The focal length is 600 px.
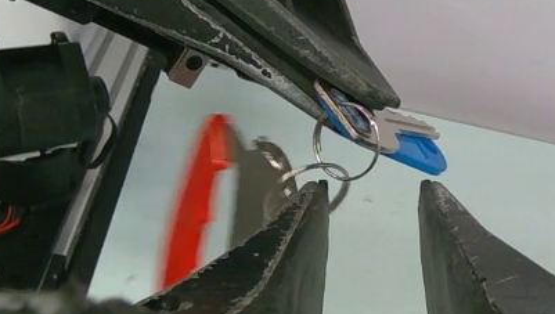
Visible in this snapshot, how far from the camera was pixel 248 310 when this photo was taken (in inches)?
2.90

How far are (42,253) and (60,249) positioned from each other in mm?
14

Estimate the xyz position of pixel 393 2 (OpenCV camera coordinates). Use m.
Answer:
(0.147, -0.195, 0.729)

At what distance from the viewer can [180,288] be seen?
8.6 cm

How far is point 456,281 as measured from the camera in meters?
0.08

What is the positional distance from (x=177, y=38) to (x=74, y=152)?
375 millimetres

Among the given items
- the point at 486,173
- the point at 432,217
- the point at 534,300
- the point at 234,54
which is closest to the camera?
the point at 534,300

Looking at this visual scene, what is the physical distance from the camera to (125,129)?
625 mm

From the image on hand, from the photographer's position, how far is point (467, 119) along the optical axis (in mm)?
845

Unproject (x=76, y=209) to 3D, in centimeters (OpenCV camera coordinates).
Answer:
(-16.4, 4.3, 53.4)

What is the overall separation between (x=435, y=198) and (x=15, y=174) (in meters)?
0.42

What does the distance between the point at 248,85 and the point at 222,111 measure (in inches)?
2.45

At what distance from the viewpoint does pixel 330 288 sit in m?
0.54

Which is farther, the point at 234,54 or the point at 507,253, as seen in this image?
the point at 234,54

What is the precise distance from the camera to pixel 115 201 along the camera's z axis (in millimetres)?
559

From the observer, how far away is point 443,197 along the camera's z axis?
125 millimetres

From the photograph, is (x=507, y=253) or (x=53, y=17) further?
(x=53, y=17)
